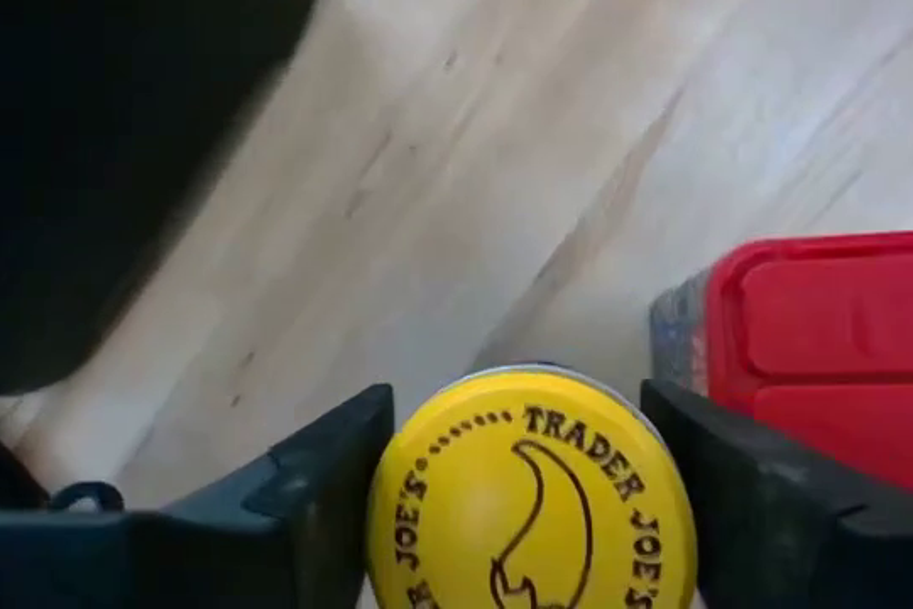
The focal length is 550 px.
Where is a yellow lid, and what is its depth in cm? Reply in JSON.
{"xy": [530, 506], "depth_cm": 7.5}
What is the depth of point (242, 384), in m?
0.21
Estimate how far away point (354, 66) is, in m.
0.21
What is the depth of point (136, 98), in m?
0.17
